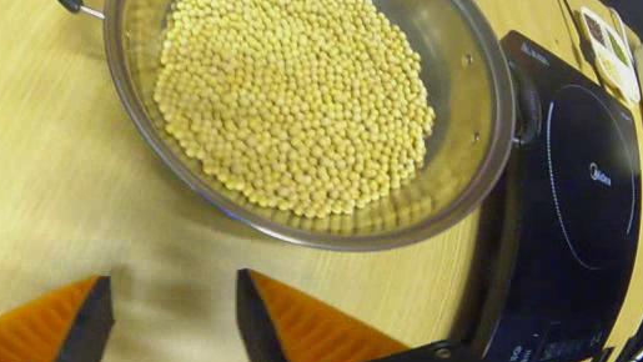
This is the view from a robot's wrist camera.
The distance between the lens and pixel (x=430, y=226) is 21.3 cm.
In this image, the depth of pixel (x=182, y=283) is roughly 20.4 cm.
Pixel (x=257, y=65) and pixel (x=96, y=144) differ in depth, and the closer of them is pixel (x=96, y=144).
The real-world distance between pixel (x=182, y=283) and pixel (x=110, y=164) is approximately 8.8 cm.
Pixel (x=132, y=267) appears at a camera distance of 19.4 cm.
